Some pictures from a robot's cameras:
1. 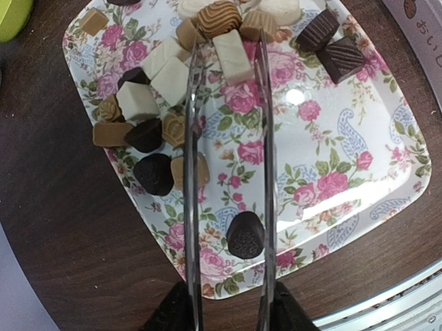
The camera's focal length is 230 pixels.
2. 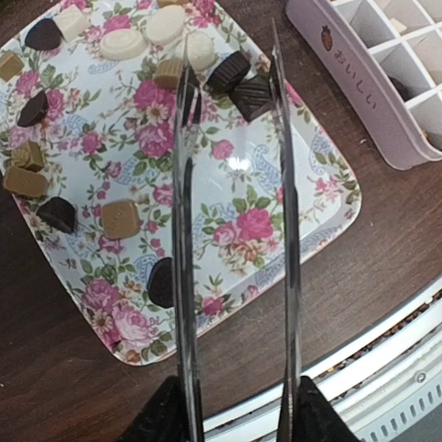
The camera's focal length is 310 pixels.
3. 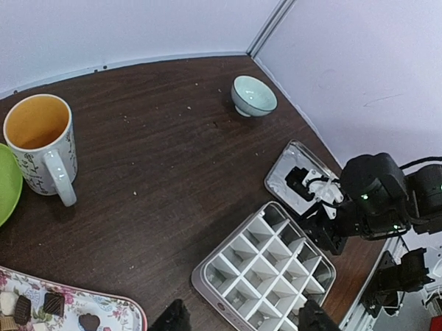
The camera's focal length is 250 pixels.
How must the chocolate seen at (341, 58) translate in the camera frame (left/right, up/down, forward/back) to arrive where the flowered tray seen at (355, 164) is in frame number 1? right 17 mm / down 69 mm / forward 22 mm
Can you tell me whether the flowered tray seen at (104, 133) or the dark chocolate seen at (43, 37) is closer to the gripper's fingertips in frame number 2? the flowered tray
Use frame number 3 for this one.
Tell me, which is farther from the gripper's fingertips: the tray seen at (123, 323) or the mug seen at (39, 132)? the mug
